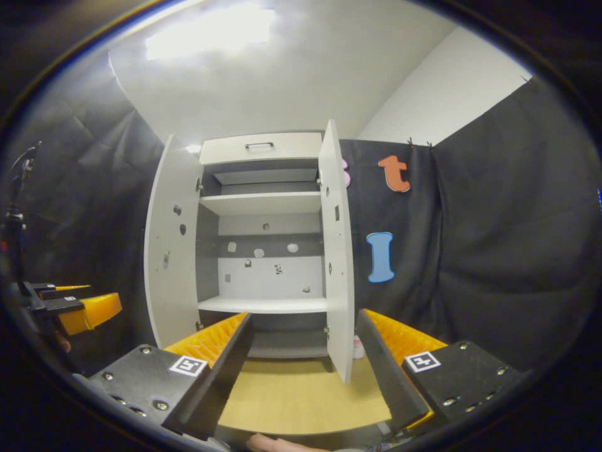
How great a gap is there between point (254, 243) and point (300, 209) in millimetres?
288

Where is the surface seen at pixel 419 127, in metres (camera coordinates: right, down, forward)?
(1.040, -1.002, 1.354)

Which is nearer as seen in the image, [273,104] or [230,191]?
[230,191]

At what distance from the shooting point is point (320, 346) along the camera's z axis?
0.667 metres

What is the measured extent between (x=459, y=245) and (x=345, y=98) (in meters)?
2.133

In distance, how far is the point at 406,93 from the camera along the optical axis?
1479 millimetres

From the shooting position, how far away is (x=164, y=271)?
478 millimetres

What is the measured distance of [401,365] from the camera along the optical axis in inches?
2.64

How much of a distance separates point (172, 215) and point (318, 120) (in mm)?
2420

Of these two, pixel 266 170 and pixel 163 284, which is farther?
pixel 266 170

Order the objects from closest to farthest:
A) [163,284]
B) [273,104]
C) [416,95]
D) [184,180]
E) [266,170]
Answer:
[163,284], [184,180], [266,170], [416,95], [273,104]

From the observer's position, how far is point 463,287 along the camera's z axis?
77.0cm

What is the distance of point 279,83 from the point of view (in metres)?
1.587

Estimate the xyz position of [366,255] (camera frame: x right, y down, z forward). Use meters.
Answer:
(0.341, 0.171, 0.996)

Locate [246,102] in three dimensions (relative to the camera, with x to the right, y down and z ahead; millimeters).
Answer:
(-612, -1578, 1809)

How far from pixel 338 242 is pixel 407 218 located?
780 mm

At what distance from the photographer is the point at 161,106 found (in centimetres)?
145.2

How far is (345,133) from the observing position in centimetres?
261.6

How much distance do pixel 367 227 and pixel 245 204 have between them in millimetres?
636

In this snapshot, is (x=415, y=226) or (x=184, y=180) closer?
(x=184, y=180)

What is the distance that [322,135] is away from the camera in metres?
0.763

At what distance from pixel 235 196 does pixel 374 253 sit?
0.749 metres

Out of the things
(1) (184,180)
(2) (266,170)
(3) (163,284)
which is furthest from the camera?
(2) (266,170)
